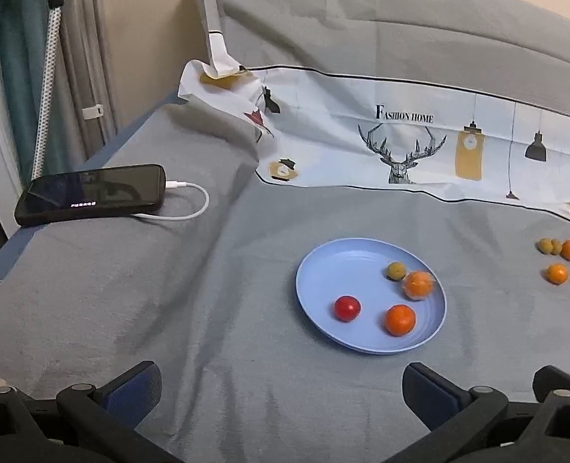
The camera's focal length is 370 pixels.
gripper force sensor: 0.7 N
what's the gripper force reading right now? the gripper force reads 0.7 N.
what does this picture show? it shows a grey cloth-covered surface with a plate of small round fruit-like items, a phone on a cable and a printed white strip behind, seen from above a robot gripper.
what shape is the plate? the plate is round.
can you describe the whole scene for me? a light blue plate holding a few small round fruit-like items sits on a grey cloth, with a few more similar items off to the right. a black phone with a white cable plugged in is on the left, and a white printed strip with a deer head and lamps runs along the back. dark gripper parts show at the bottom edge.
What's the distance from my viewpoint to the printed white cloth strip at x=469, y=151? 70.9 centimeters
